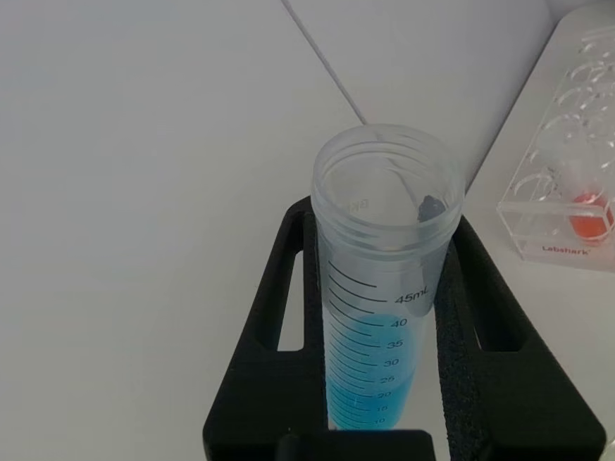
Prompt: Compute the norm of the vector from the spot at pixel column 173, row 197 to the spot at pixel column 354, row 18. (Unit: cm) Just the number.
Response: 23.0

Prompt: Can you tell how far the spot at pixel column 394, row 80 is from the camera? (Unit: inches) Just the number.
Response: 17.4

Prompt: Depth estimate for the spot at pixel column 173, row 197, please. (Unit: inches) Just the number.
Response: 12.4

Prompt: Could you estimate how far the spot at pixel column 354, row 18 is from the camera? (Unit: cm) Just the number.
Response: 40.1

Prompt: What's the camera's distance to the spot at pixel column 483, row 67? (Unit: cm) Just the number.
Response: 53.9

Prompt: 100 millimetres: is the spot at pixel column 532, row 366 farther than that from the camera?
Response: Nope

